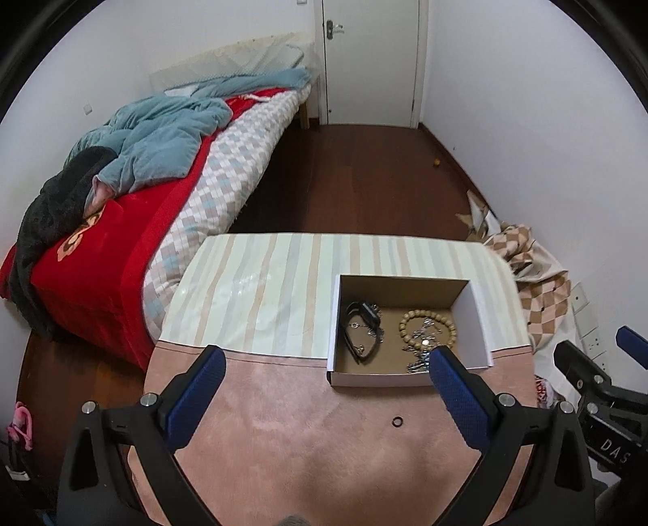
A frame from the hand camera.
Input: Tell me the distance from the viewpoint to the surface at (441, 404). A rough figure will do. Say it as you would aloud.
Output: Two hundred fifty-five millimetres.
Input: Given the surface at (329, 130) and the surface at (465, 421), return the one farther from the camera.
Output: The surface at (329, 130).
Input: Compute the depth of the surface at (231, 253) in camera coordinates. A rough figure will do. Say it as you would aloud.
Output: Four hundred eighteen millimetres.
Input: Now determine: the surface at (428, 125) or the surface at (278, 302), which is farther from the camera?
Output: The surface at (428, 125).
